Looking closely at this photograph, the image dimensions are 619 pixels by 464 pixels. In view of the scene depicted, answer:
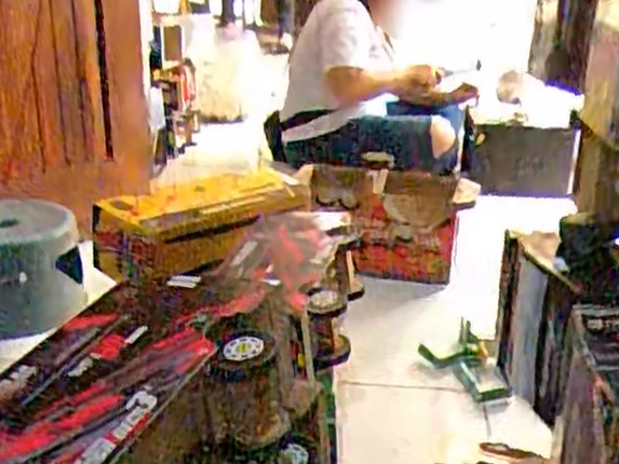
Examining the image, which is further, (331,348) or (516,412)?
(516,412)

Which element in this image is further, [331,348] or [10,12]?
[10,12]

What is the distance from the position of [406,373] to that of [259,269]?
327 mm

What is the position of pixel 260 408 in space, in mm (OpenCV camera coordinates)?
(-36, 132, 592)

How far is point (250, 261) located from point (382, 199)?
1.765 ft

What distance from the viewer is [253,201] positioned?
3.797 feet

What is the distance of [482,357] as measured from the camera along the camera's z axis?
1.24m

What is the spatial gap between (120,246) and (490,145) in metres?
1.42

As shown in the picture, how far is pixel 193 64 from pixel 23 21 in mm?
1092

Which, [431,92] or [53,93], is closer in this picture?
[53,93]

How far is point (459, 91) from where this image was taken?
2.20 m

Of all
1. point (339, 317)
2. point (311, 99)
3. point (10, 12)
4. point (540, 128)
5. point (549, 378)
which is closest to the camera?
point (549, 378)

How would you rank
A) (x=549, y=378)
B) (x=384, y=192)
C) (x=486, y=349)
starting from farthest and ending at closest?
(x=384, y=192) > (x=486, y=349) > (x=549, y=378)

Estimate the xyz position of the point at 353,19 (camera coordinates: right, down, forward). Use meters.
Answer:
(0.112, -0.535, 1.988)

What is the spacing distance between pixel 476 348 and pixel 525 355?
555 millimetres

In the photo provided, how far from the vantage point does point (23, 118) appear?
1.49 m

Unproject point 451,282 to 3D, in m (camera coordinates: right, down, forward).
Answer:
(0.267, 0.095, 1.486)

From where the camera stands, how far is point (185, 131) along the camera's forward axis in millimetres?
2197

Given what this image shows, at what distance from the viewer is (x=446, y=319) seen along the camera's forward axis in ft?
4.83

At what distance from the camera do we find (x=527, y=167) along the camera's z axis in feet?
7.53

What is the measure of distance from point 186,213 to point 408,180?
0.55 metres

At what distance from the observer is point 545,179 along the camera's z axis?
2.32 m

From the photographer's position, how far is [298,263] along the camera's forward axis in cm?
100.5
